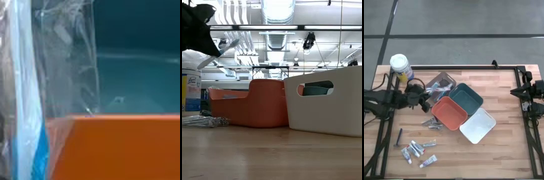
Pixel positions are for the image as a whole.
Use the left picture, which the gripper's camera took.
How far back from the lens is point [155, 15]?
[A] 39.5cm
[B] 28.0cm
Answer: A
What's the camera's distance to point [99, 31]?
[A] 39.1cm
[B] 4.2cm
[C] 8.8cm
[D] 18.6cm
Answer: A
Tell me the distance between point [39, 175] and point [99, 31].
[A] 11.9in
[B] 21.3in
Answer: A
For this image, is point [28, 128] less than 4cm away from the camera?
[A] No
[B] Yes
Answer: A
